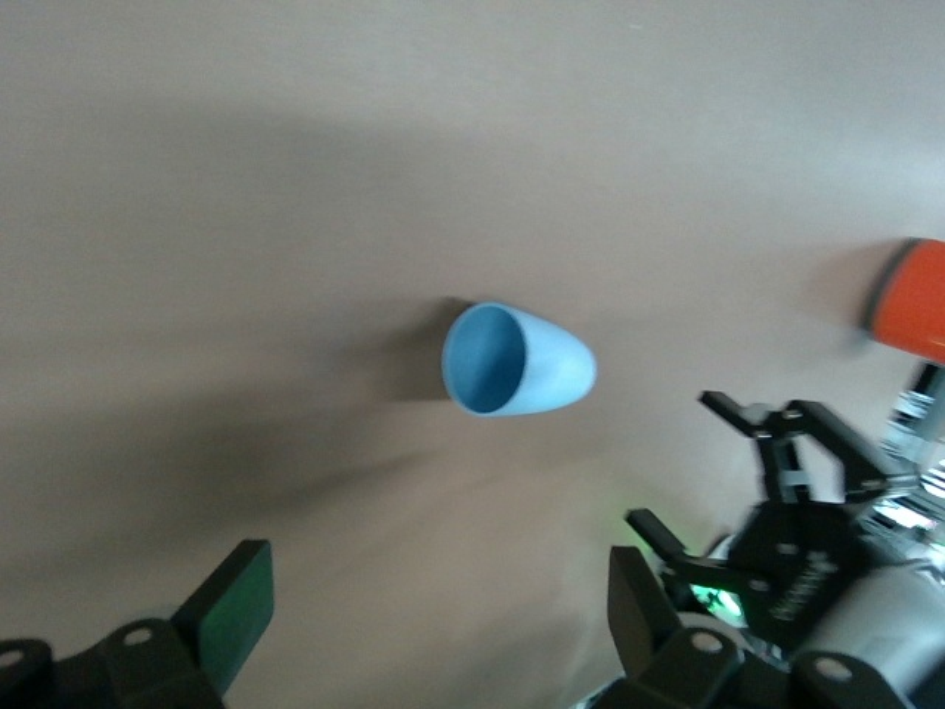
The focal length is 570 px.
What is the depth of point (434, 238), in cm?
37.7
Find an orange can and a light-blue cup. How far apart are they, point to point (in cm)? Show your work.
Orange can: at (907, 303), depth ≈ 89.3 cm
Light-blue cup: at (513, 362), depth ≈ 44.4 cm
Offset in the image plane ≈ 65.6 cm
Depth offset = 89.3 - 44.4 = 44.9 cm
Straight-line distance = √(offset in the image plane² + depth offset²) = √(65.6² + 44.9²) = 79.5 cm
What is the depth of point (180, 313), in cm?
30.0
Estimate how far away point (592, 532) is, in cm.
67.8
